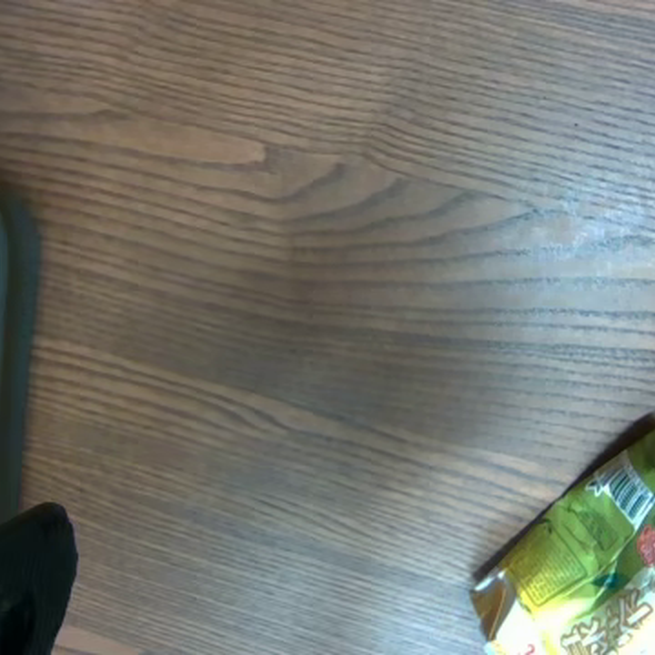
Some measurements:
* **measured fingertip distance to the green packet at (583,594):** 20.4 centimetres.
